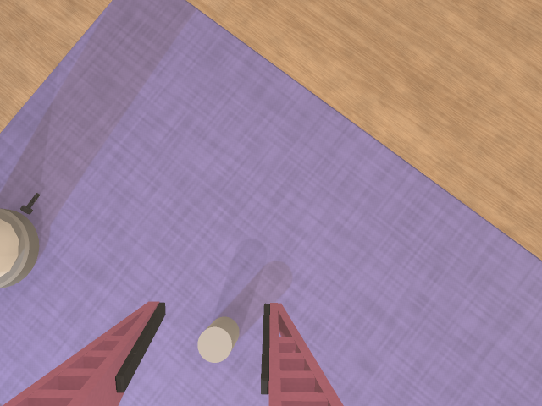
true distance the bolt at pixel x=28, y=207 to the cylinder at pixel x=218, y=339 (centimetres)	27
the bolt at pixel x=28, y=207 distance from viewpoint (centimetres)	44
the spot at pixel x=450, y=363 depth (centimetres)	41
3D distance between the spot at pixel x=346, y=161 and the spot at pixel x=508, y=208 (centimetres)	85
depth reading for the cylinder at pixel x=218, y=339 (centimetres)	37
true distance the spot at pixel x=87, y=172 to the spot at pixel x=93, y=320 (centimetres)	17
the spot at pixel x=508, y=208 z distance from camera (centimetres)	107
